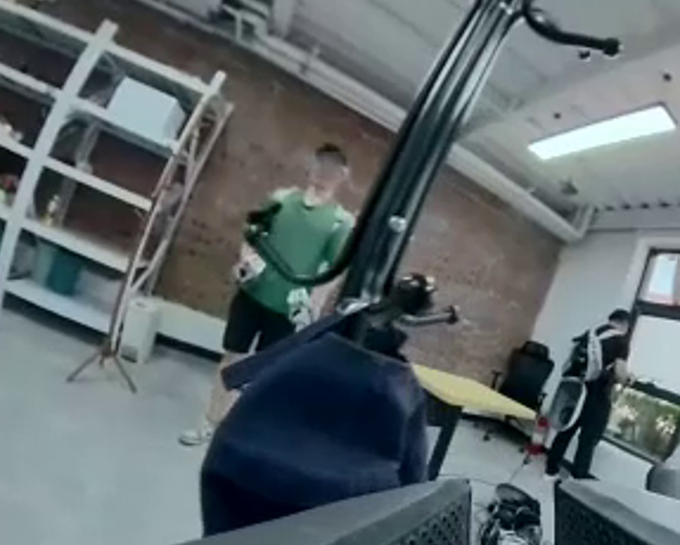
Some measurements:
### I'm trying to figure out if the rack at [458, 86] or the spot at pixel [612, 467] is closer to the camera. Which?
The rack at [458, 86]

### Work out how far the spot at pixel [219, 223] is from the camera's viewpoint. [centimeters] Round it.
325 cm

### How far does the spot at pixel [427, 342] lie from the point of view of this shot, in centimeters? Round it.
361 cm

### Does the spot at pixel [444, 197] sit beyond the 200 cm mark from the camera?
Yes

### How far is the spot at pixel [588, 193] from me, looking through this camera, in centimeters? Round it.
316 cm

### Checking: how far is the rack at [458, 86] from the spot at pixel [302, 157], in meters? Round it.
3.17 m

